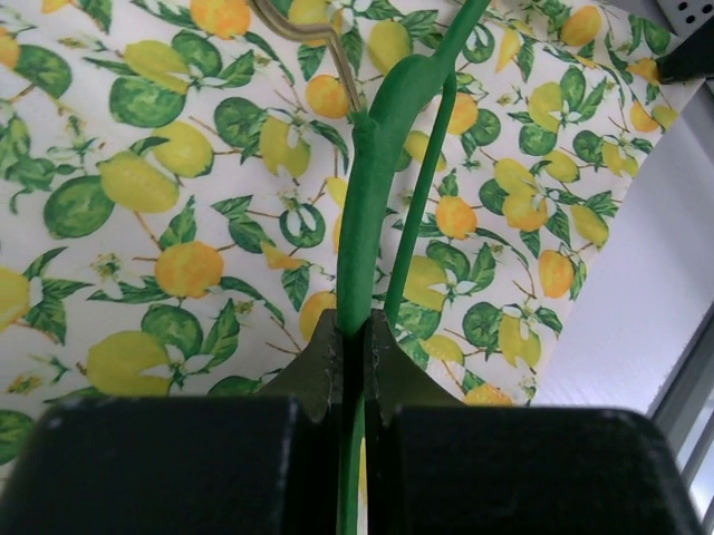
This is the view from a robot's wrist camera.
Query: Estimate the camera's range to the spot at (204, 477). I need it in centimetres. Number only.
Result: 3.2
Query: Guess how far the spot at (471, 60) is from the lens. I need it in centimetres. Number only.
Result: 21.9
Query: Please determine whether the spot at (305, 265) is closer to the camera than the spot at (478, 45). Yes or no?
Result: yes
Query: nearer the camera? the spot at (452, 410) or the spot at (617, 49)
Result: spot at (452, 410)
Query: Could you check if the spot at (208, 353) is closer to the camera than 6 cm? Yes or no?
Result: no
Query: what is distance between the spot at (478, 45) and the spot at (617, 49)
I need it in centimetres. Number only.
Result: 9.6
